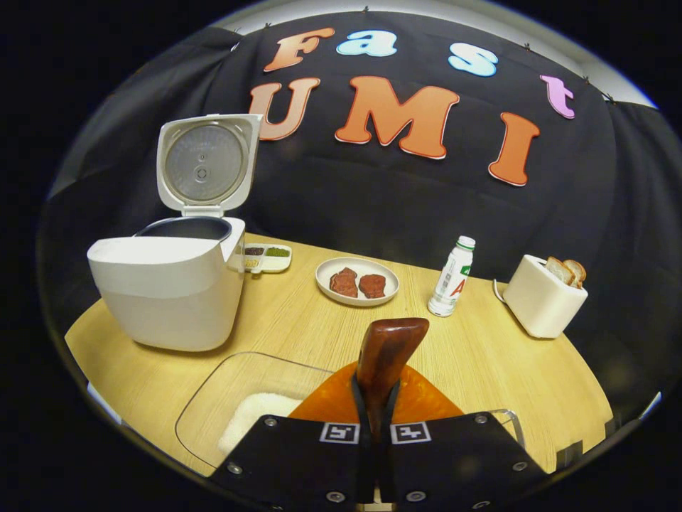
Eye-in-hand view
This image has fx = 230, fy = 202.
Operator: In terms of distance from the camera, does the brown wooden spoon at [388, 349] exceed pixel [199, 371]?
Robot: no
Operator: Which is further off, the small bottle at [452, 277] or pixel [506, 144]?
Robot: pixel [506, 144]
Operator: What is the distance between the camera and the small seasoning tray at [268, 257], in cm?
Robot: about 60.7 centimetres
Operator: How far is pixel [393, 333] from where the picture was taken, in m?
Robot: about 0.089 metres
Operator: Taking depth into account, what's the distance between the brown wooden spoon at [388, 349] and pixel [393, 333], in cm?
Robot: about 1.0 centimetres
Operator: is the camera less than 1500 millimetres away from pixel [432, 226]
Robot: yes
